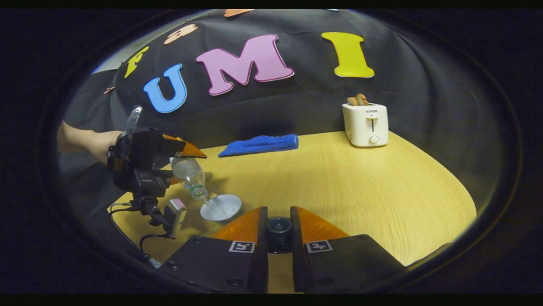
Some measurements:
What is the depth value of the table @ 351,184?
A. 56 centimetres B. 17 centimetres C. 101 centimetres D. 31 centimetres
D
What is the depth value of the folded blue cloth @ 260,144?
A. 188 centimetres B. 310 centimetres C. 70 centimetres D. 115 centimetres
C
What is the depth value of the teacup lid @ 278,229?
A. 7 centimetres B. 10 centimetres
B
